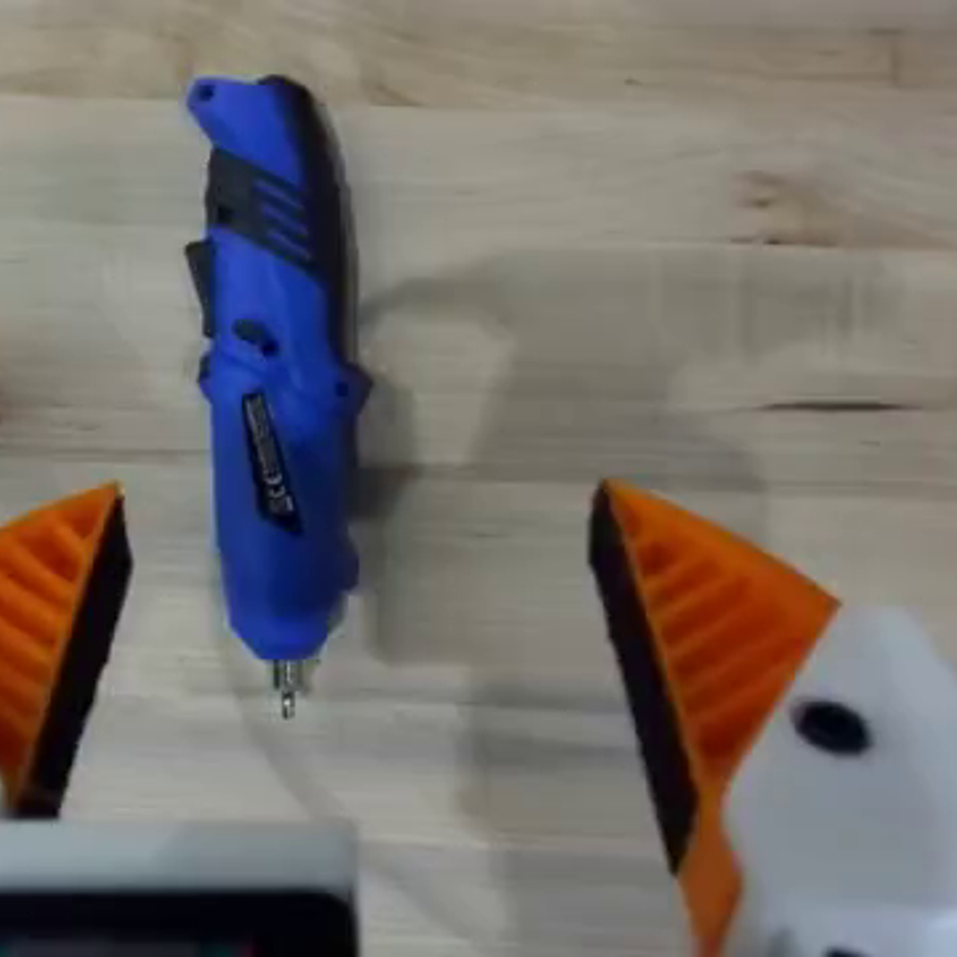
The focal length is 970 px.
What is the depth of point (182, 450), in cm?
37.4
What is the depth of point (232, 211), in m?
0.33
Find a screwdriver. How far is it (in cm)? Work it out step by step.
Position in the image: (280, 400)
Edge pixels: (253, 80), (313, 662)
Size in the image = √((313 - 253)² + (662 - 80)²) = 585 px
Real size ≈ 20.2 cm
Depth = focal length × real size / size in the image = 970 × 20.2 / 585 = 33.5 cm
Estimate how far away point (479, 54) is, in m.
0.35
